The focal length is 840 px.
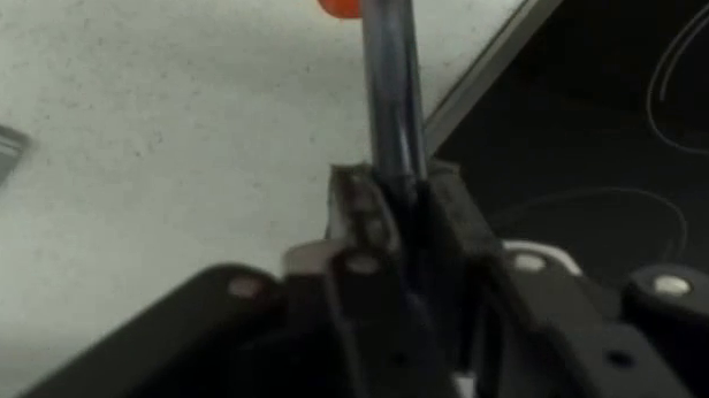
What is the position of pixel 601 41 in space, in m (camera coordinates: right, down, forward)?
(0.110, -0.071, 0.394)

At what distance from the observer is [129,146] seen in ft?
1.256

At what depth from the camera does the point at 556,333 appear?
10.9 cm

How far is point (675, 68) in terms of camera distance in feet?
1.379

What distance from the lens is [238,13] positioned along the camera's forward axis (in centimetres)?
33.7

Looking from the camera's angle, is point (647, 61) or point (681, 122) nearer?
point (647, 61)

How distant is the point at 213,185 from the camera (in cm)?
41.9

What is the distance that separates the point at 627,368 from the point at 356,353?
1.20 inches

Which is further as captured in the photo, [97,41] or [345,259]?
[97,41]

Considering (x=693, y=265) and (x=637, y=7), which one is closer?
(x=637, y=7)

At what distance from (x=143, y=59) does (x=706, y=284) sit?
0.863 ft

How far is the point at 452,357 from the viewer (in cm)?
14.7

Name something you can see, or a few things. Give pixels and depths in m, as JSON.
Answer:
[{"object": "pen", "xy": [386, 4], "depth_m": 0.168}]

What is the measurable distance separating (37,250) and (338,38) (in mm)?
196

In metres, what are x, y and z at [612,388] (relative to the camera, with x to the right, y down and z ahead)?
(0.028, 0.020, 0.099)

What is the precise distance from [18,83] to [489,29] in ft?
0.673

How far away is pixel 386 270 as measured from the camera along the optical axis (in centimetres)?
12.9

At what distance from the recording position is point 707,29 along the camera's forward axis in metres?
0.403
